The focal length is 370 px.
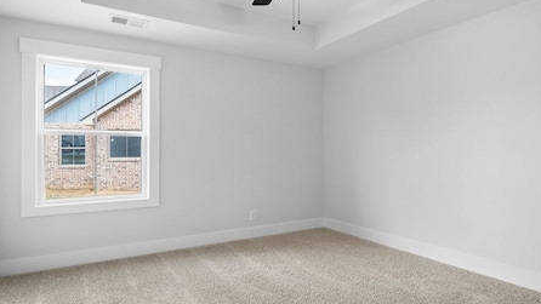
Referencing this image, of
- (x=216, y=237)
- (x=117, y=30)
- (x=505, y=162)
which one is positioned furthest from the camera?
(x=216, y=237)

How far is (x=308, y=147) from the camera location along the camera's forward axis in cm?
510

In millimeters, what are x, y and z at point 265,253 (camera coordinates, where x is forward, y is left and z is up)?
(3941, 53, -1086)

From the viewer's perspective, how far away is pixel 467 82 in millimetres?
3389

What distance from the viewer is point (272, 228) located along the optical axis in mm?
4779

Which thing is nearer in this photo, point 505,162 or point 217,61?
point 505,162

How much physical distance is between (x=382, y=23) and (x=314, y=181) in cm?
242

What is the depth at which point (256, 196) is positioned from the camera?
4671 millimetres

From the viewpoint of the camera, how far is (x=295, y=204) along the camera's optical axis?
4.99 metres

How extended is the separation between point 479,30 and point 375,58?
4.21 ft

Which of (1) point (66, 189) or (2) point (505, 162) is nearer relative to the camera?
(2) point (505, 162)

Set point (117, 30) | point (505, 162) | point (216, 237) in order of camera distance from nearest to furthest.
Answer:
point (505, 162) → point (117, 30) → point (216, 237)

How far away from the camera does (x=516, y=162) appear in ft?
9.91

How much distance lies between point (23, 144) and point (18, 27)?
1063 mm

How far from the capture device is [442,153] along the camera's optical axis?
143 inches

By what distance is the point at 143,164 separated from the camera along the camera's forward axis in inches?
161

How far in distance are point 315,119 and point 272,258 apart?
2.19 m

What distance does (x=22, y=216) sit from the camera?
3.40 m

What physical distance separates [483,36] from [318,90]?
7.65ft

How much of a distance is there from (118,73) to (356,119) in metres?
2.86

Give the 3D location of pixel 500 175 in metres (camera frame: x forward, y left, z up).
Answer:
(3.14, -2.01, -0.20)

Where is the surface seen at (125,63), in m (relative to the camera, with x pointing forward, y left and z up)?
(3.84, 1.50, 0.92)
